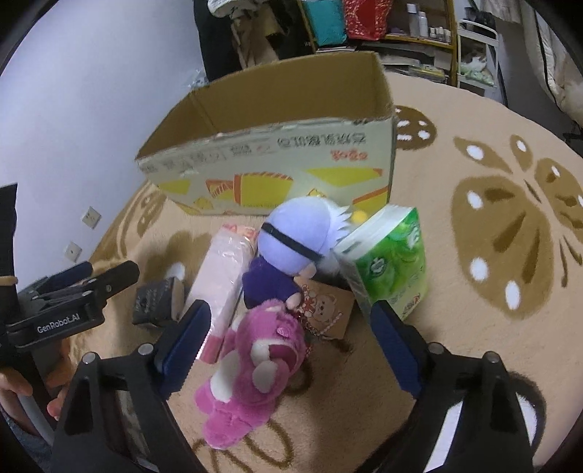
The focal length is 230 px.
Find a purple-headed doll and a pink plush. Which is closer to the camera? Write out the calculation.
Purple-headed doll: pixel (292, 244), depth ≈ 15.6 cm
Pink plush: pixel (255, 360), depth ≈ 12.2 cm
Depths: 12.2 < 15.6
Closer: pink plush
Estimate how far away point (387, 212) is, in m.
0.132
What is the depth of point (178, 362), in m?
0.069
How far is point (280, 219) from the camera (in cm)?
16.4
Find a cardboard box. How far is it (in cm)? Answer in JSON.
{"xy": [277, 153], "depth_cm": 15.0}
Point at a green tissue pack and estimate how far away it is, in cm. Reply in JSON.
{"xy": [392, 262], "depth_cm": 11.6}
